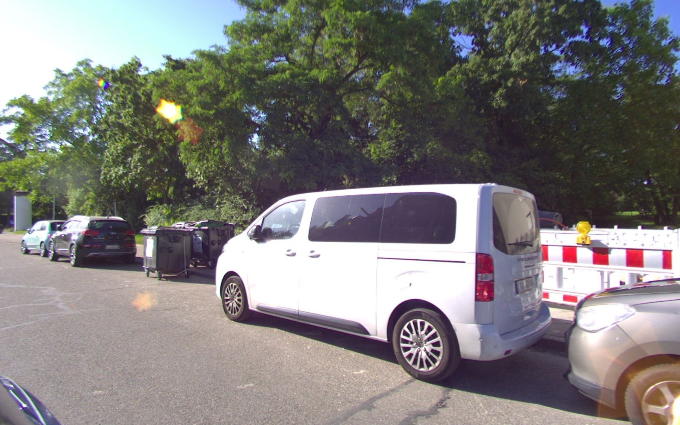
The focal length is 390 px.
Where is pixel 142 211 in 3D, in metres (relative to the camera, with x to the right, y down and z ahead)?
(-13.24, -0.04, 26.56)

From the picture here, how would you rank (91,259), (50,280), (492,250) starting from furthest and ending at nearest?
(91,259)
(50,280)
(492,250)

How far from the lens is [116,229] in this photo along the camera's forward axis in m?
13.2

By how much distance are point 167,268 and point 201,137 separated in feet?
15.9

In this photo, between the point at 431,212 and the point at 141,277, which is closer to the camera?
the point at 431,212

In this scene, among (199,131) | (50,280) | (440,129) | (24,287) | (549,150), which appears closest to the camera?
(24,287)

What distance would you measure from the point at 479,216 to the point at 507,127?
21.9m

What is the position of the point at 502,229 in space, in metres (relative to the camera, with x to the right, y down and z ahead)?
(1.48, 0.15, 3.54)

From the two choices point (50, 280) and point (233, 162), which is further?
point (233, 162)

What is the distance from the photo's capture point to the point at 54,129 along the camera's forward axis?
28.6 m

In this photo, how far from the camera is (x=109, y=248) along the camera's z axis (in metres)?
13.0

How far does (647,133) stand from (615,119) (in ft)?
6.93

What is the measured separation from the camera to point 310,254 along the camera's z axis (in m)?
4.74

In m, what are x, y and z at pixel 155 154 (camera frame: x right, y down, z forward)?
(-9.41, -2.89, 20.15)

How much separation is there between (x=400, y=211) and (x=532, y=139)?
2103cm

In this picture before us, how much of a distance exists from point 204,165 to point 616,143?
21.6 meters

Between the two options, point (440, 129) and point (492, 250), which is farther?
point (440, 129)

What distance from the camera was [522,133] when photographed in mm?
22688

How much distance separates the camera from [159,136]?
1962cm

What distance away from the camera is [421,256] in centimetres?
372

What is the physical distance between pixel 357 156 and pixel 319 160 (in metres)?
1.78

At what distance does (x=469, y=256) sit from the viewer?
11.3 feet

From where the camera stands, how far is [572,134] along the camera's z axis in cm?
2202
